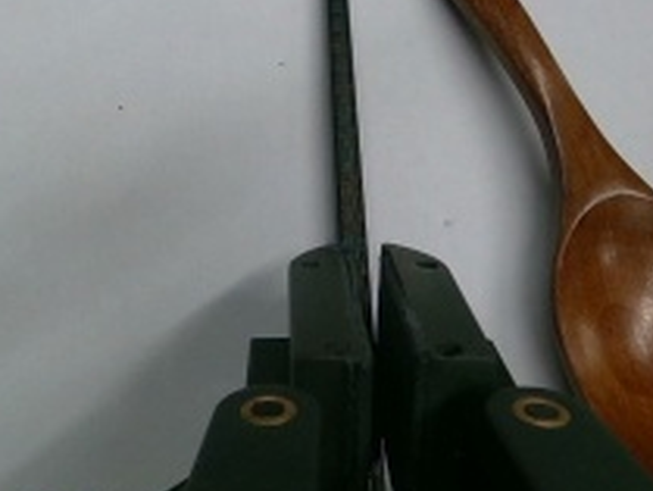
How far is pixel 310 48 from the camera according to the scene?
0.460ft

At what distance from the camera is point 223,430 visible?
0.212ft

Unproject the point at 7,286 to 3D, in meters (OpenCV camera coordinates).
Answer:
(-0.053, 0.007, 0.110)

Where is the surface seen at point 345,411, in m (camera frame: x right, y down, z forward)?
(0.002, 0.019, 0.077)

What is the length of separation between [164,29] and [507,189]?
0.075 m

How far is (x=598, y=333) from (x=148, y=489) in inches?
3.07

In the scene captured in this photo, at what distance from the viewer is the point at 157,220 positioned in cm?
11.9

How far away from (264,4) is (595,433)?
11.1 centimetres

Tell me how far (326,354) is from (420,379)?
0.42 inches

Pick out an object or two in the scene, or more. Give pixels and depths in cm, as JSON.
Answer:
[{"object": "thin black chopstick", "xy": [342, 73], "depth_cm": 13.6}]

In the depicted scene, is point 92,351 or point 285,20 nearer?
point 92,351

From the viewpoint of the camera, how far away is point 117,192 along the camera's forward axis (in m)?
0.120

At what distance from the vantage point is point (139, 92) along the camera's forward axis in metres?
0.129

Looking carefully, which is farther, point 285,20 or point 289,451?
point 285,20

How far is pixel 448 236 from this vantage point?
128 millimetres

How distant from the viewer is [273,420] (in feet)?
0.218

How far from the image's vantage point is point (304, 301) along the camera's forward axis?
0.287 ft

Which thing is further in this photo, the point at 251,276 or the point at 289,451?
the point at 251,276
